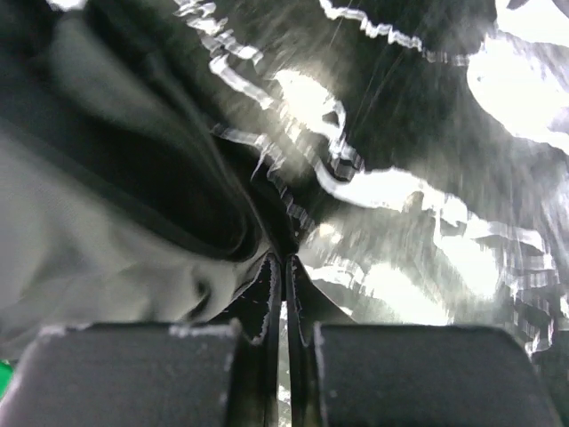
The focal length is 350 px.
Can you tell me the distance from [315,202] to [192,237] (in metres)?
0.05

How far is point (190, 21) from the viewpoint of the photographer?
100 millimetres

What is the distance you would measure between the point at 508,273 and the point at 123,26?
15.8 cm

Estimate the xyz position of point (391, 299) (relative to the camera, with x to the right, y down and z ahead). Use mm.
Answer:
(48, 38, 161)

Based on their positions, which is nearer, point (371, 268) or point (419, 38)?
point (419, 38)

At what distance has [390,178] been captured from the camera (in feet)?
0.38

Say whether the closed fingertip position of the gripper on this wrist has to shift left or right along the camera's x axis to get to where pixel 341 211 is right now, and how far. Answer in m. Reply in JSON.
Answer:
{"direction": "right", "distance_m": 0.022}

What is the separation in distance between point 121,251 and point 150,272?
0.02 meters

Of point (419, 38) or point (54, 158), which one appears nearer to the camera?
point (419, 38)

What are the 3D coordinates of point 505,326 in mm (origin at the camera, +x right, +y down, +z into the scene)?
(95, 48, 151)

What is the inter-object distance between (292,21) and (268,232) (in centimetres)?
7.9

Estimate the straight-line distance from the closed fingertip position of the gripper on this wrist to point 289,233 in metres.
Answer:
0.01

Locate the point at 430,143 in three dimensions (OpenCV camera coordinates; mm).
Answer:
(43, -22, 105)

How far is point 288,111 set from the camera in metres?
0.11

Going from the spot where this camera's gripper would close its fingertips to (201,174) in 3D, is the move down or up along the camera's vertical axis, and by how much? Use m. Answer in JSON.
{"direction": "up", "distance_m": 0.035}

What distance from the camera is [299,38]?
0.10m

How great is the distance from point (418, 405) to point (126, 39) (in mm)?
122

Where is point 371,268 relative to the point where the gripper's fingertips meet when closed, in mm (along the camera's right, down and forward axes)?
(38, 3, 1)

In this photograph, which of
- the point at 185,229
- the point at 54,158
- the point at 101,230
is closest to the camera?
the point at 54,158

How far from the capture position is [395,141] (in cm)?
10.8

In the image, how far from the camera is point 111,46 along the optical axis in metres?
0.11

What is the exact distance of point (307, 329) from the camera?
74 millimetres

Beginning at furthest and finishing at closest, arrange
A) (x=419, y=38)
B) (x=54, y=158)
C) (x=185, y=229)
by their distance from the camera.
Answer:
(x=185, y=229) > (x=54, y=158) > (x=419, y=38)

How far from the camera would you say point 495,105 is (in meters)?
0.09

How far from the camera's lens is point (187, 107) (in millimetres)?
117

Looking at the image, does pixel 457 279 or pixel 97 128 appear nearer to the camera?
pixel 97 128

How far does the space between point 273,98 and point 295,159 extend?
2.3 cm
